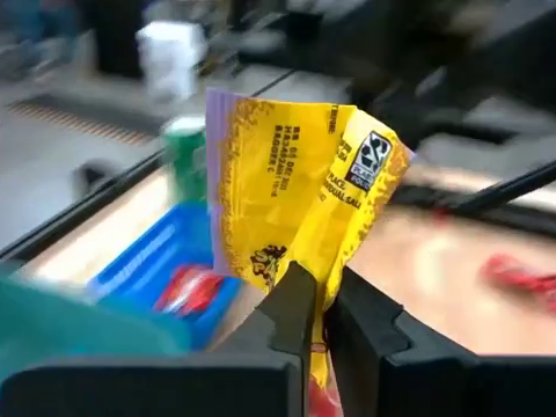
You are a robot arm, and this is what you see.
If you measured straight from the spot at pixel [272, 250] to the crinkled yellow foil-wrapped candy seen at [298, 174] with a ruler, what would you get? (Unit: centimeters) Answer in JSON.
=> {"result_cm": 2.7}
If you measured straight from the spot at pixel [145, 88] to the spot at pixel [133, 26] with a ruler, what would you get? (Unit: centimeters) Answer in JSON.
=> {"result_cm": 58.7}
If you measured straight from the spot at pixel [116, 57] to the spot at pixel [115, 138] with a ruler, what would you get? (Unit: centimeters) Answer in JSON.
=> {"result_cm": 154.4}
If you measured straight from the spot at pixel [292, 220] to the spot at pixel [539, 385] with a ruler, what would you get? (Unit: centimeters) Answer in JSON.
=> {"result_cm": 8.6}
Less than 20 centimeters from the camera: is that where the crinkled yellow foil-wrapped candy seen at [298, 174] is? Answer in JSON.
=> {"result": true}
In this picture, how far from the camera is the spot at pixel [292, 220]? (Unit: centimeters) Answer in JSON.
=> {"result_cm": 11.7}
